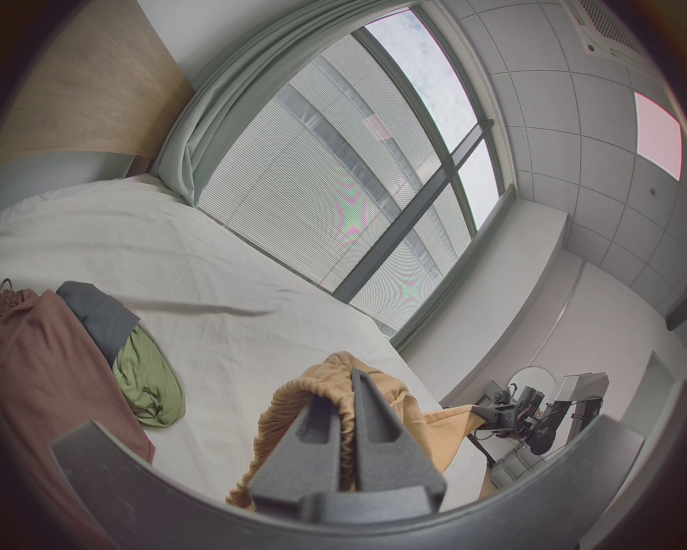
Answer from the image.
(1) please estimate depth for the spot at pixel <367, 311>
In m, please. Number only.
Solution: 1.77
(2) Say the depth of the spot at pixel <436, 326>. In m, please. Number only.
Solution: 1.99
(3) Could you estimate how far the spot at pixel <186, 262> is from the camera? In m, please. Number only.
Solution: 0.45
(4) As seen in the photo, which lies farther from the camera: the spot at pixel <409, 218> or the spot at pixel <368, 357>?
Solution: spot at pixel <409, 218>
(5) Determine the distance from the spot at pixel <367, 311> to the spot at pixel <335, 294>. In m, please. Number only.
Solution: 0.38
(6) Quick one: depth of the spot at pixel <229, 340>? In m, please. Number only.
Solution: 0.38
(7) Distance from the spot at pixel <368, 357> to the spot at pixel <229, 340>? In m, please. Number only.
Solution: 0.70
